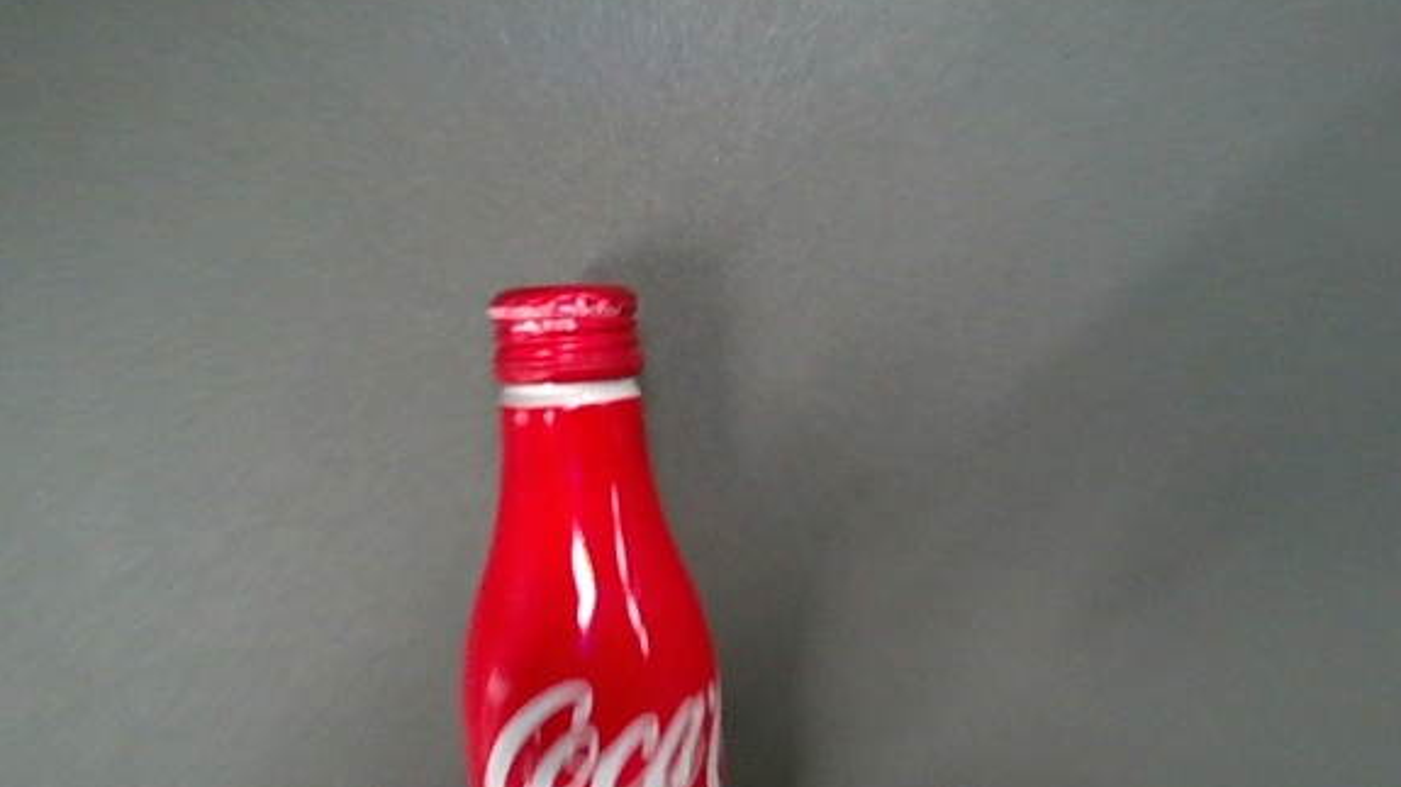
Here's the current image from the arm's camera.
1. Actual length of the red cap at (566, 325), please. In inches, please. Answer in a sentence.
Along its longest axis, the red cap at (566, 325) measures 1.0 inches.
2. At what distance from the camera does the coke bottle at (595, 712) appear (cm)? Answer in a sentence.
The coke bottle at (595, 712) sits 16.1 centimetres from the camera.
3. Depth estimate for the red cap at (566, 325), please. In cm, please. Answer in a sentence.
The red cap at (566, 325) lies at roughly 16.4 centimetres from the camera.
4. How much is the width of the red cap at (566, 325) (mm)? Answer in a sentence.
For the red cap at (566, 325), the width is 17 millimetres.
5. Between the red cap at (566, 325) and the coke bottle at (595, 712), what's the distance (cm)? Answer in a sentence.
The distance separating the red cap at (566, 325) and the coke bottle at (595, 712) is roughly 6.7 centimetres.
